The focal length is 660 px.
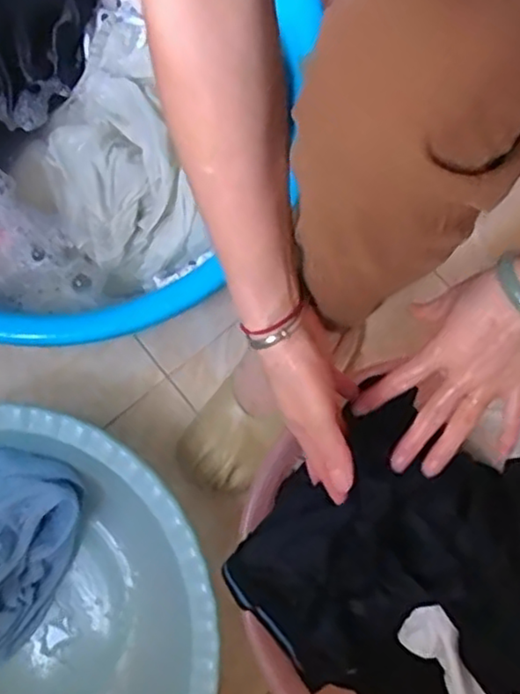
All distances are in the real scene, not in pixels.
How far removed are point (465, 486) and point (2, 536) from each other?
40.1cm

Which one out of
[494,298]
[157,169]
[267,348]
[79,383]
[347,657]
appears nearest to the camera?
[267,348]

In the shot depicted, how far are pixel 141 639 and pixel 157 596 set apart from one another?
0.040m

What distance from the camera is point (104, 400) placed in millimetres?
699

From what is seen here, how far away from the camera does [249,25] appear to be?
1.049ft

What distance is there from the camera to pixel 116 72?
63.6cm

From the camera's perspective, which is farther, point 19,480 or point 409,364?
point 19,480

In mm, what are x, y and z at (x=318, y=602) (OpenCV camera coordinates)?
(42, 192, 522)

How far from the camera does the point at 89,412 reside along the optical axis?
69.4 cm

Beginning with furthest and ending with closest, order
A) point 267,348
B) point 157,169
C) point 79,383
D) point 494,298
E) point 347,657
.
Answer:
point 79,383, point 157,169, point 347,657, point 494,298, point 267,348

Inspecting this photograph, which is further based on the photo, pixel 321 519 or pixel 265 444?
pixel 265 444

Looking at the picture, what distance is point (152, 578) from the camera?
0.658 m

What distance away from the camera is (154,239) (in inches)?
23.81

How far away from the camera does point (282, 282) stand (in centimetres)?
41.1

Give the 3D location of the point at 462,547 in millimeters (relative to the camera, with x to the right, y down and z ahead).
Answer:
(148, 147, 514)

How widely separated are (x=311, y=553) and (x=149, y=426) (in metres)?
0.271

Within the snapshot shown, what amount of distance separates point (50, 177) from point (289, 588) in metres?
0.443

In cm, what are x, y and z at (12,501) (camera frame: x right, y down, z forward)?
(-22.1, 13.7, 58.3)

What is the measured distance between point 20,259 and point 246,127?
361mm

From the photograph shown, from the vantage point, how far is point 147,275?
2.038 feet

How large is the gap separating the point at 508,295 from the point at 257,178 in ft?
0.717

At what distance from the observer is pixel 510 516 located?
19.95 inches
